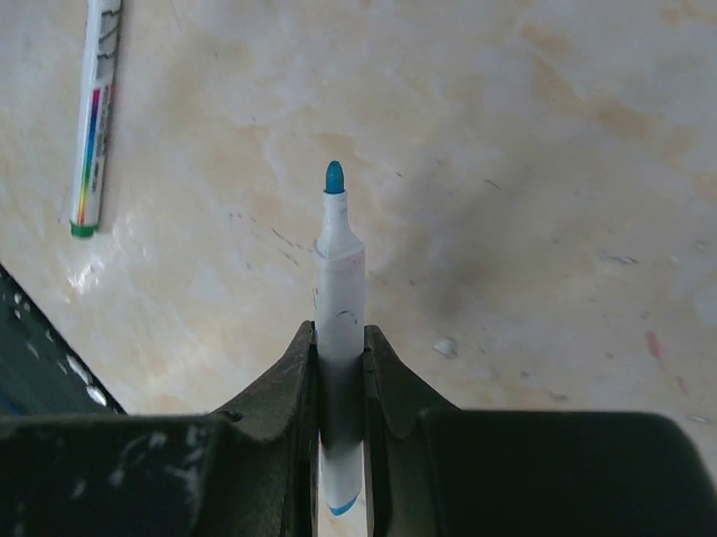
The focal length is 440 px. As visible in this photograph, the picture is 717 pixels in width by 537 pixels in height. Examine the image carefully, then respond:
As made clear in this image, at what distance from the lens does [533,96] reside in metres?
0.131

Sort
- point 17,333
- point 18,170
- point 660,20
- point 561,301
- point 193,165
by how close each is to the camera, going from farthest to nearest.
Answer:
point 17,333 > point 18,170 > point 193,165 > point 561,301 > point 660,20

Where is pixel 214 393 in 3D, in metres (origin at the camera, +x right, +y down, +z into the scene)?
(-0.067, 0.057, 0.205)

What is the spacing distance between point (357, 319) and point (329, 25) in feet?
0.322

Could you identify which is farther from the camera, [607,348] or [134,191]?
[134,191]

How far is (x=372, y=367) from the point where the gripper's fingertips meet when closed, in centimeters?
4.6

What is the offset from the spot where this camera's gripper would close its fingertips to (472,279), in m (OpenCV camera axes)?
(0.043, -0.018, 0.004)

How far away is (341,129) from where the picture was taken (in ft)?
0.494

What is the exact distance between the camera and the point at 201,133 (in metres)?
0.167

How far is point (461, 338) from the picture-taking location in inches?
6.33

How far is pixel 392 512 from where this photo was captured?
6.2 centimetres

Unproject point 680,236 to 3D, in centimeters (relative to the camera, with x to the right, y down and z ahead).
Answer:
(9.7, -1.1, 13.0)

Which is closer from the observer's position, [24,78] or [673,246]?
[673,246]

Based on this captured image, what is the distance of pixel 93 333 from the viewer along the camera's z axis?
0.218 meters

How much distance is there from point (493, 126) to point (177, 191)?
0.124 meters

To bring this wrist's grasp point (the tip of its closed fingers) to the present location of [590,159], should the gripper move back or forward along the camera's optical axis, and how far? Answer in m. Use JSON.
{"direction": "back", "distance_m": 0.018}

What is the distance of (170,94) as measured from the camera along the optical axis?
0.545 ft

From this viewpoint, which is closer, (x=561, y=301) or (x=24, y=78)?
(x=561, y=301)

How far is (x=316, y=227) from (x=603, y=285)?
0.100 metres

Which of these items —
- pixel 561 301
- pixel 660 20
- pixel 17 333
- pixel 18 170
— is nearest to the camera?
pixel 660 20

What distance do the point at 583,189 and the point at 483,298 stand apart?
47mm

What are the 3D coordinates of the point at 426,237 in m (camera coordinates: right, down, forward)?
(0.024, -0.012, 0.153)

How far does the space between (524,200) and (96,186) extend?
0.558ft

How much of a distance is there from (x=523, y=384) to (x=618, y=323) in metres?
0.038

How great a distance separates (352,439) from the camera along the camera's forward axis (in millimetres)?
119

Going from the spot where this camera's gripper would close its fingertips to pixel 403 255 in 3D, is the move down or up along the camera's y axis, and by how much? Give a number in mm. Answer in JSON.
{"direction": "up", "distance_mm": 26}

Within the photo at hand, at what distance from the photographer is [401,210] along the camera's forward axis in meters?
0.153
